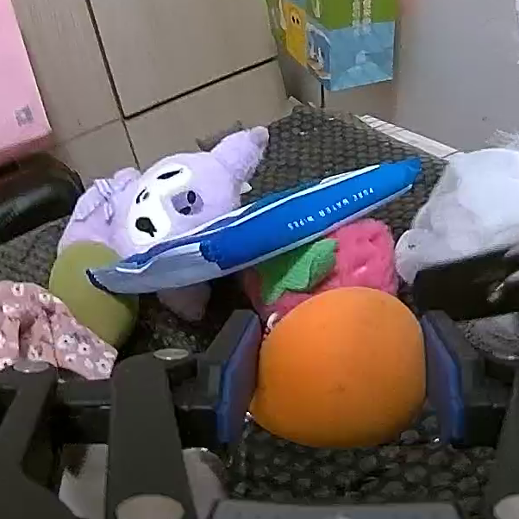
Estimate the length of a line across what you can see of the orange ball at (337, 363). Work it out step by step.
Physical span ≈ 3.5 cm
Opposite edges: (337, 289), (337, 447)
Span in pixels = 447 - 289 = 158 px
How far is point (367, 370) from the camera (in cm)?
13.0
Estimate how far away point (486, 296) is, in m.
0.157
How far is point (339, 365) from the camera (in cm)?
13.1
